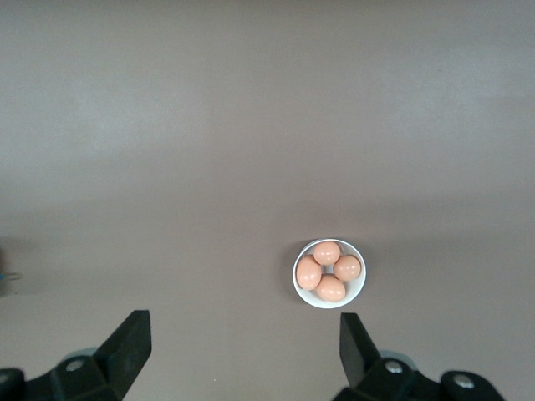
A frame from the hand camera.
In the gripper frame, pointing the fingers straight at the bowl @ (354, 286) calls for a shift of 15.2 cm to the right and 12.0 cm down.
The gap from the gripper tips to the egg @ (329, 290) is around 37.5 cm.
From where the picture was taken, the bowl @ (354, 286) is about 52.8 cm away.
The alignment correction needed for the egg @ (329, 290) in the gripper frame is 11.0 cm to the right and 12.1 cm down.
